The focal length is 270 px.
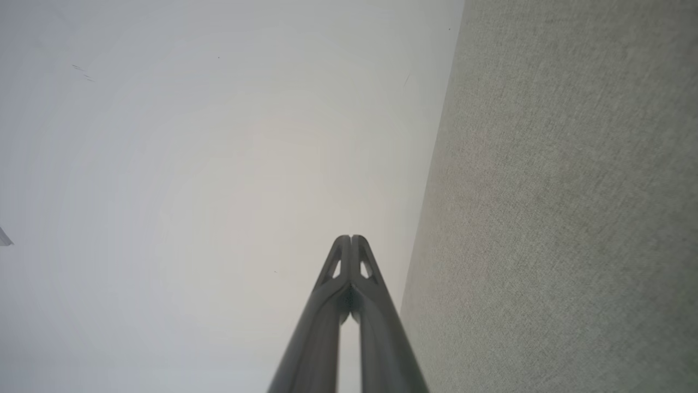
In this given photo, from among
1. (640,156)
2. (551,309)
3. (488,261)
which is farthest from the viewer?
(488,261)

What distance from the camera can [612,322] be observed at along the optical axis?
0.12 m

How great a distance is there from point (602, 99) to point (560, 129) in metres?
0.03

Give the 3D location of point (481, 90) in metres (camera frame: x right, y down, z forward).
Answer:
(0.111, -0.106, 0.223)

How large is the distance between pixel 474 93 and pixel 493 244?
13.3 centimetres

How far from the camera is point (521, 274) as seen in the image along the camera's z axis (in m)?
0.17

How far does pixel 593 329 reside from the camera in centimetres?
12.8

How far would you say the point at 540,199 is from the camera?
16.0 centimetres

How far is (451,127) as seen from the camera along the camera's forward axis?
0.922 feet

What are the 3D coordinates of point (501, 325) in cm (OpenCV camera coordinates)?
(11.3, 7.9, 19.6)

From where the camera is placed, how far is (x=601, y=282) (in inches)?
4.90

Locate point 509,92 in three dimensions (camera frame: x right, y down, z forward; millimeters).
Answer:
(113, -88, 186)

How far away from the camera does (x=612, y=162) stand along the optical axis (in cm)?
11.8

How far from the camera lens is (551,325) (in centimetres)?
15.3

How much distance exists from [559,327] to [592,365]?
0.02 m

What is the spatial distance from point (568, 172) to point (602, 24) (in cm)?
7.1

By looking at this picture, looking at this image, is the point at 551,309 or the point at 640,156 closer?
the point at 640,156

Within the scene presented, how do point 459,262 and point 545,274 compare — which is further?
point 459,262

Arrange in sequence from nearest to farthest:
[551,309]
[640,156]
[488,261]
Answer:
[640,156] < [551,309] < [488,261]

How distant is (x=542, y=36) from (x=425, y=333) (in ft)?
1.07

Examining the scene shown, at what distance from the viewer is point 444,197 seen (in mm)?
293

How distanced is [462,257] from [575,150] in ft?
0.44

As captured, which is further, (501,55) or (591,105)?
(501,55)
